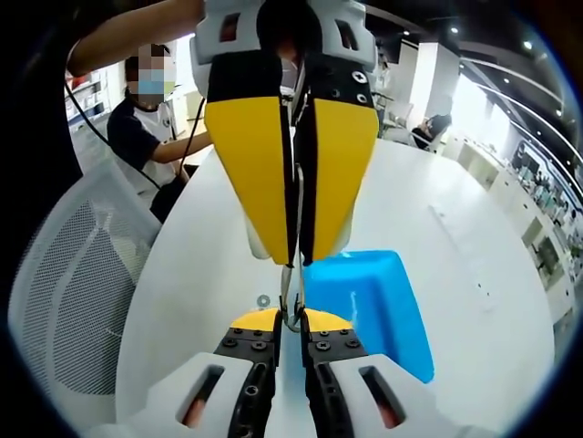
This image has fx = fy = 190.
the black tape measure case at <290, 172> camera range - no black tape measure case in this image
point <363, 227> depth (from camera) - 12.5 in
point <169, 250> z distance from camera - 9.8 in
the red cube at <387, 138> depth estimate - red cube not found
